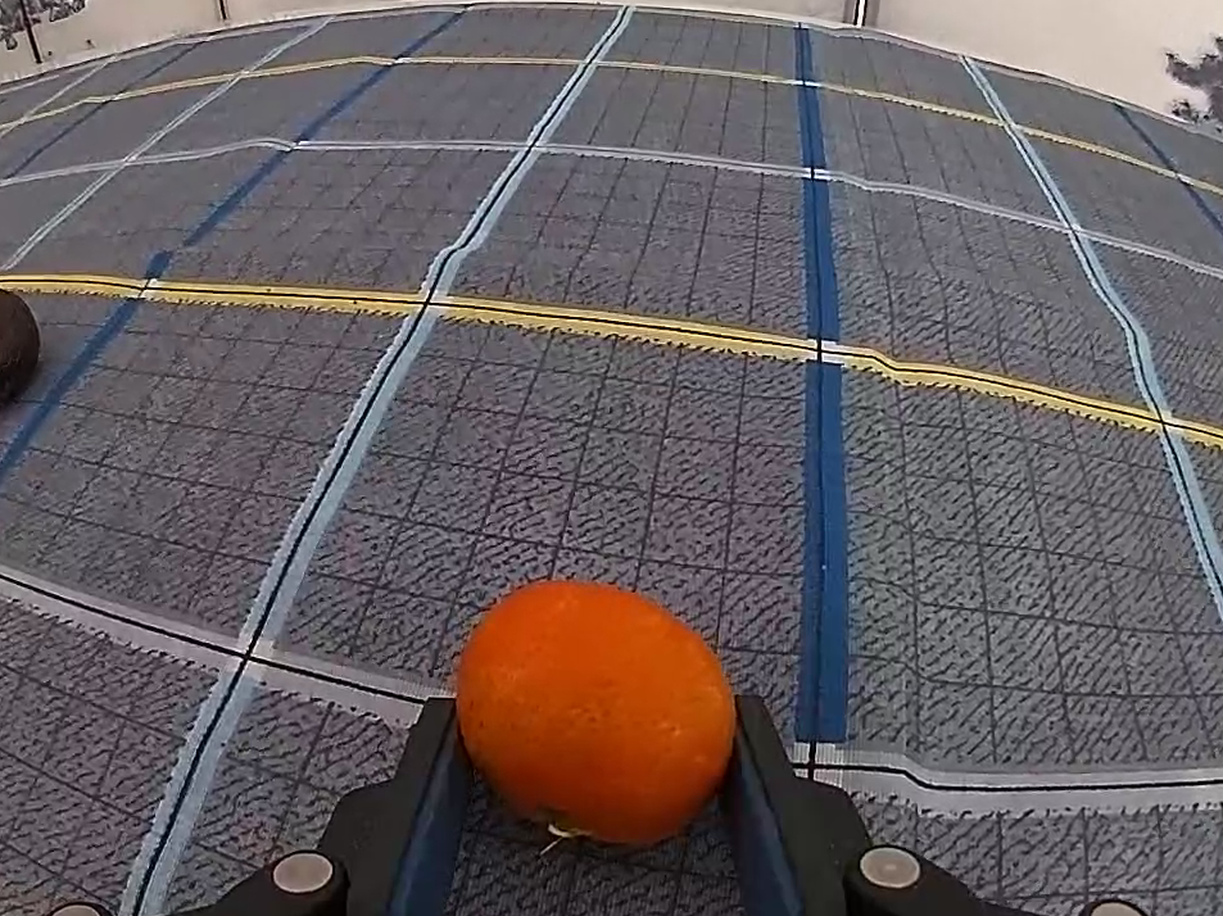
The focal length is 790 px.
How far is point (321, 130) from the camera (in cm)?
29.6
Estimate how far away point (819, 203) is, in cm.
24.3
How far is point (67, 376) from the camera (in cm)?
19.5
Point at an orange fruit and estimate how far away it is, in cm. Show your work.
Position in the image: (594, 711)
Opposite edges: (460, 655), (727, 764)
Apparent span = √((727 − 460)² + (764 − 655)²) = 288 px
True span ≈ 3.8 cm
Distance from the camera = focal length × true span ÷ apparent span = 790 × 3.8 ÷ 288 = 10.4 cm
